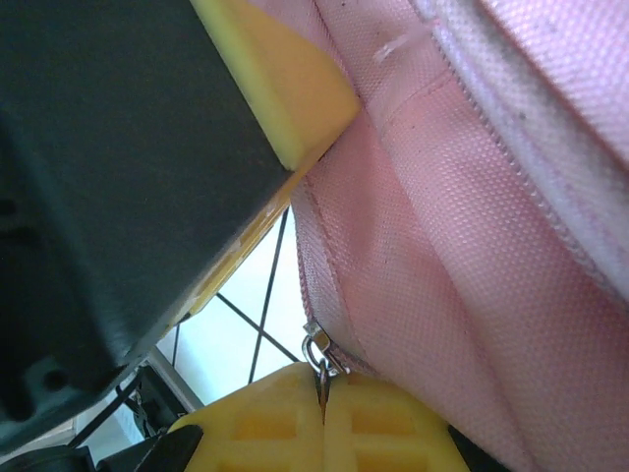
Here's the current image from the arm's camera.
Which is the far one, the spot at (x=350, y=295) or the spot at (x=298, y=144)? The spot at (x=350, y=295), by depth.
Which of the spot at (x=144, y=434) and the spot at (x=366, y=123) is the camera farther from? Probably the spot at (x=144, y=434).
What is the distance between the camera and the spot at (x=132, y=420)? It's 398 mm away.
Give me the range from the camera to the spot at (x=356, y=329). Somewhere near 80 mm.
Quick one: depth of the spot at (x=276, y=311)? Depth: 240 mm.
